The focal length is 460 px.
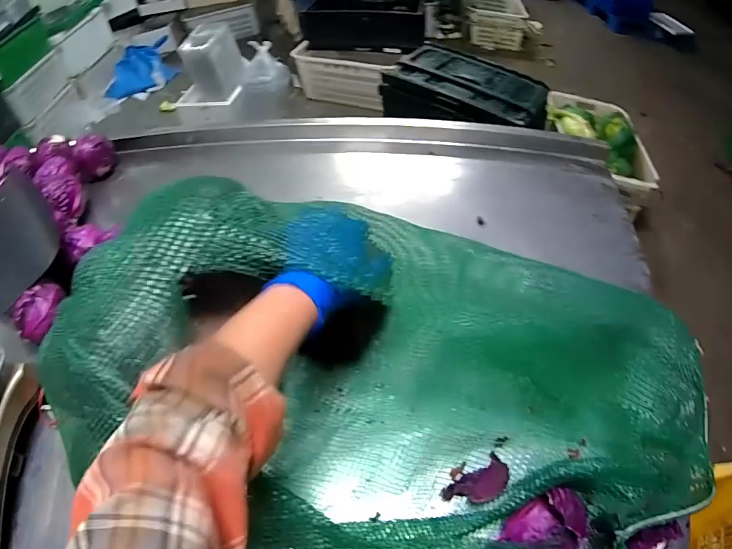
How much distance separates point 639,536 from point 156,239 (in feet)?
1.945

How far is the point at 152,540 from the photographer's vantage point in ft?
0.572

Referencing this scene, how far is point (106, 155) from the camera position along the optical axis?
747 mm

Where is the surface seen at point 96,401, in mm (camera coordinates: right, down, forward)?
(-217, 104, 312)

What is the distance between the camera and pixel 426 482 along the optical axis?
0.454m

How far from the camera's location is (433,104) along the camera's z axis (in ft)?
4.996

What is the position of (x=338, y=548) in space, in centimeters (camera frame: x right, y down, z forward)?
(-1.2, 23.5, 34.3)

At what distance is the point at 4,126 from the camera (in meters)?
1.675

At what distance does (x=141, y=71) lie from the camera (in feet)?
7.498

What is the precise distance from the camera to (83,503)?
0.205 meters

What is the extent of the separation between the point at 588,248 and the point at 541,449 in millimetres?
327

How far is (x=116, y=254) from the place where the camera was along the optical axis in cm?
35.8

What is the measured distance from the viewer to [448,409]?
49.8 centimetres

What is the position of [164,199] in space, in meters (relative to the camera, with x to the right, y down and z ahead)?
(-0.193, -0.076, 0.406)

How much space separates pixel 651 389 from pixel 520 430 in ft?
0.566
